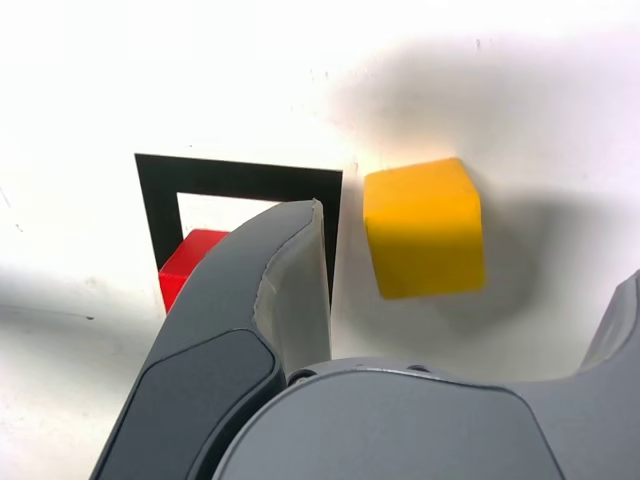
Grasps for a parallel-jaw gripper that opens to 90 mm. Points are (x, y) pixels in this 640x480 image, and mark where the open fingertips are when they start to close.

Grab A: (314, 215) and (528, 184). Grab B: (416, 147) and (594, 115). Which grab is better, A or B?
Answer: A

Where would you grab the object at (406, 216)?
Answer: [[346, 227], [495, 204]]

